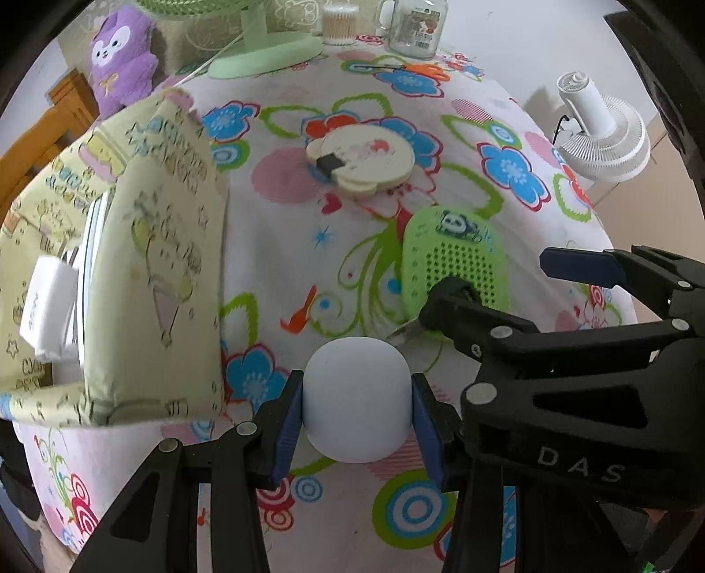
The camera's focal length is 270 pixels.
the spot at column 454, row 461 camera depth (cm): 6.3
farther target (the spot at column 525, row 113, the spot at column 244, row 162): spot at column 525, row 113
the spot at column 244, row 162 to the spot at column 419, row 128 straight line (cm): 15.8
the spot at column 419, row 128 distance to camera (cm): 20.6
